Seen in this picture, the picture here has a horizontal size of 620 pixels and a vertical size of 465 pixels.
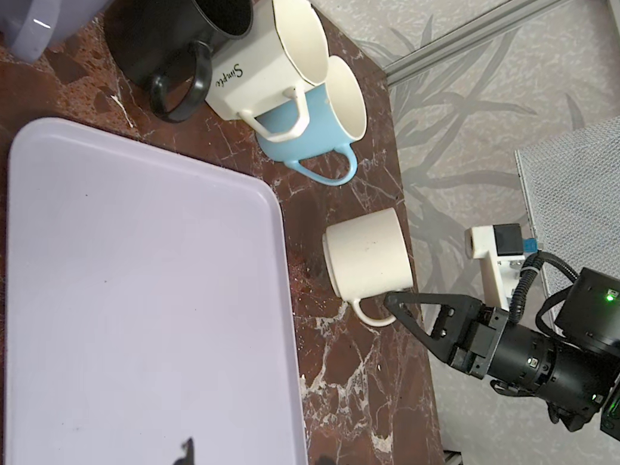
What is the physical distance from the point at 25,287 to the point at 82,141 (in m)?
0.108

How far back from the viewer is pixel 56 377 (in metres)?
0.231

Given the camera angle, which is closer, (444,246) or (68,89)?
(68,89)

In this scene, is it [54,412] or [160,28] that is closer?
[54,412]

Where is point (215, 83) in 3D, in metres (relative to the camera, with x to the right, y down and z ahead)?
(-0.092, -0.132, 0.378)

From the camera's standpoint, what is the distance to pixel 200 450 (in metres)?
0.311

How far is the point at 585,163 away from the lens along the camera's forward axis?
28.40 inches

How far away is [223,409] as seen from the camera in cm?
33.8

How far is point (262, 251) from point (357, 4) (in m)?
0.520

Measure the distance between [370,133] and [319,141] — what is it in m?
0.340

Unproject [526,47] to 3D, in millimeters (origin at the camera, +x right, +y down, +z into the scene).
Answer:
(385, -314, 810)

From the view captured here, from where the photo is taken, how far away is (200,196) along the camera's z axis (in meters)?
0.368

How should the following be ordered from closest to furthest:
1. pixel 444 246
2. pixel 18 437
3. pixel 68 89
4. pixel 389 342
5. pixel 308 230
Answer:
1. pixel 18 437
2. pixel 68 89
3. pixel 308 230
4. pixel 389 342
5. pixel 444 246

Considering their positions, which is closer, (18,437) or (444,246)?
(18,437)

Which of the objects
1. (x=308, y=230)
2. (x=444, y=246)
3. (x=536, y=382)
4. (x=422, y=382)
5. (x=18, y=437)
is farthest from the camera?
(x=444, y=246)

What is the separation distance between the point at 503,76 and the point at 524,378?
599mm

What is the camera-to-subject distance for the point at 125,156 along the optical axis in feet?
1.008

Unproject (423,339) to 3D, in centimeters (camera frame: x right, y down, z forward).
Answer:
(11.3, 10.4, 43.0)

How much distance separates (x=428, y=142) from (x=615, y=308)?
1.826 ft

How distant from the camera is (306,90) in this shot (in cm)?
37.0

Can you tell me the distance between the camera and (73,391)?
0.780 feet

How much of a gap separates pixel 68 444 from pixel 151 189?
0.607 feet

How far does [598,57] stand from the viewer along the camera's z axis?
74.8 cm
